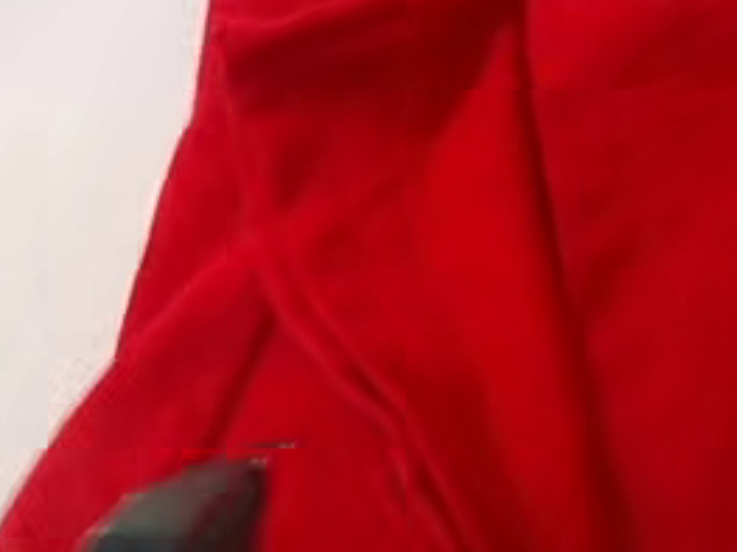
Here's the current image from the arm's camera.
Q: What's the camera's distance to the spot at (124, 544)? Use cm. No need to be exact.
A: About 7 cm from the camera.
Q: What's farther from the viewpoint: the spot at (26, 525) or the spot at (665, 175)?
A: That would be the spot at (26, 525).
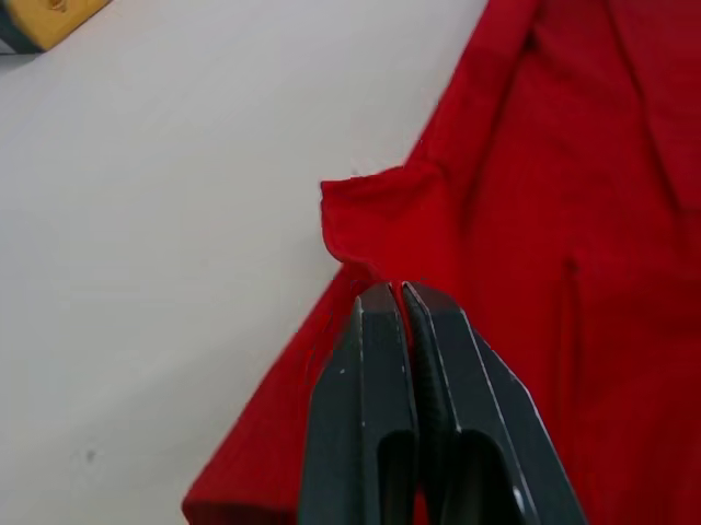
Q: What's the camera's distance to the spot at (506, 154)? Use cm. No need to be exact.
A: About 18 cm from the camera.
